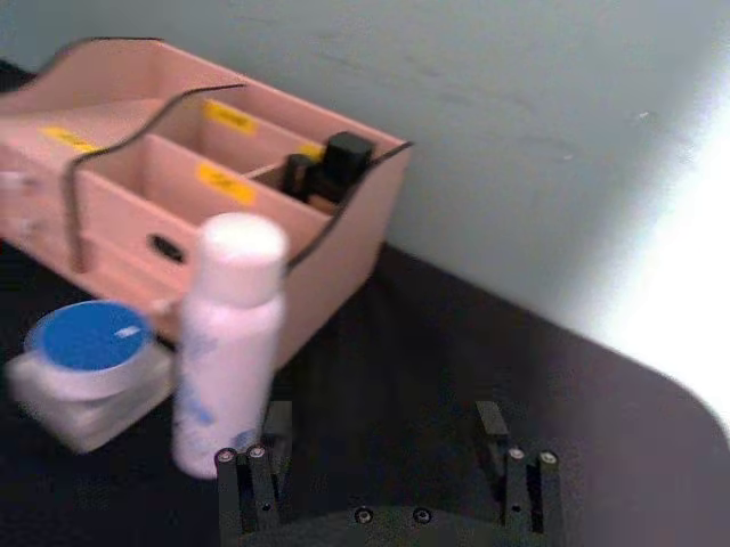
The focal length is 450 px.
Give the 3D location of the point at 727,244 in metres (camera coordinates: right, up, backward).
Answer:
(0.317, 0.025, -0.386)

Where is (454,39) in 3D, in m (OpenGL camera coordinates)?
(0.084, 0.213, -0.404)

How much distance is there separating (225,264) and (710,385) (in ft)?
1.621

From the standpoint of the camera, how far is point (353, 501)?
258 mm

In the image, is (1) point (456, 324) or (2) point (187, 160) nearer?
(2) point (187, 160)

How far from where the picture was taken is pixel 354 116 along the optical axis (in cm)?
47.4

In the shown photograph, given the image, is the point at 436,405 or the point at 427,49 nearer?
the point at 436,405

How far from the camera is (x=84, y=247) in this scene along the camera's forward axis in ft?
1.068

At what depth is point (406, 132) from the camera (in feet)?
1.507

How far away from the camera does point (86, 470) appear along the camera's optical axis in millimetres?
233

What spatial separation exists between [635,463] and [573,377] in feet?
0.266

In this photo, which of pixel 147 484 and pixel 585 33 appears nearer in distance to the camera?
pixel 147 484

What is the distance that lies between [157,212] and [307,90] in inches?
10.63

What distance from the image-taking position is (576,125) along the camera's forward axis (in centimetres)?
39.4

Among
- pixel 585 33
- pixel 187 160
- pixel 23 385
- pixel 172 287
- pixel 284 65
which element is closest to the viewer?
pixel 23 385

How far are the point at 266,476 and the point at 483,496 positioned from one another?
20.1 cm

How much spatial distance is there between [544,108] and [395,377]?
0.272 meters

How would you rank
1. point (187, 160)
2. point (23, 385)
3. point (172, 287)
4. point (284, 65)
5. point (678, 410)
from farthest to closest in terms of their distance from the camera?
point (284, 65) → point (678, 410) → point (187, 160) → point (172, 287) → point (23, 385)

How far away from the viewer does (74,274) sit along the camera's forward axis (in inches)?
13.18

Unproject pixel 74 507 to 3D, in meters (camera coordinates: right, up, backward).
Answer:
(-0.142, -0.116, -0.220)

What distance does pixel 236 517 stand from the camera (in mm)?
117

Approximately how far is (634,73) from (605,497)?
0.326 m

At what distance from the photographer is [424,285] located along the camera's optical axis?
45.4cm
